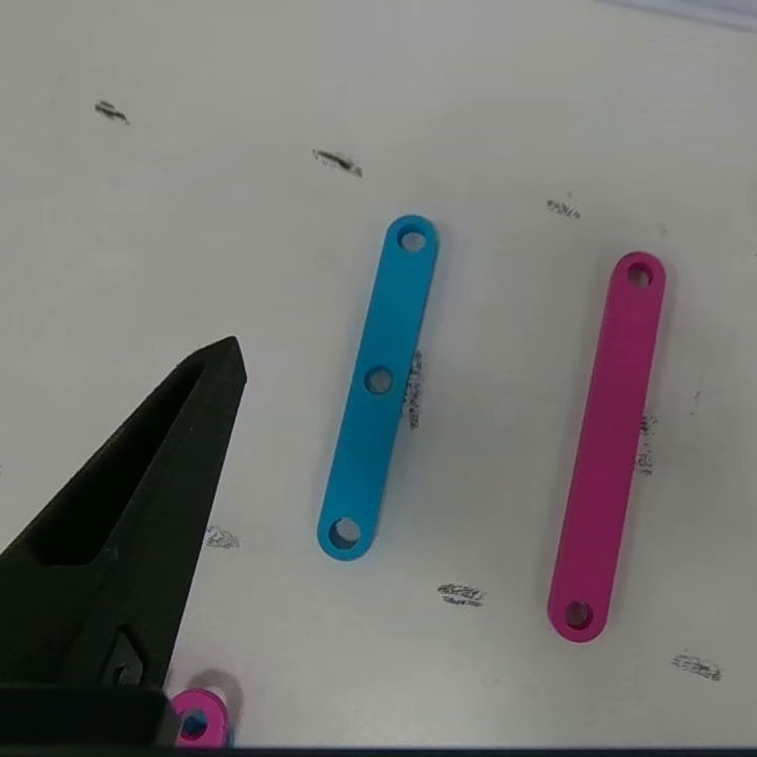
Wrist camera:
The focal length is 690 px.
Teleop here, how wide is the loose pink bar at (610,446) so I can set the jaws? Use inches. 0.8 in
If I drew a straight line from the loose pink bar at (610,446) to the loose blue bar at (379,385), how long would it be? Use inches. 3.1 in
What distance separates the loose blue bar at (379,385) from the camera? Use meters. 0.230 m
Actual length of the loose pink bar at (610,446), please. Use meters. 0.128 m
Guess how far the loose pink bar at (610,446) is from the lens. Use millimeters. 220 mm
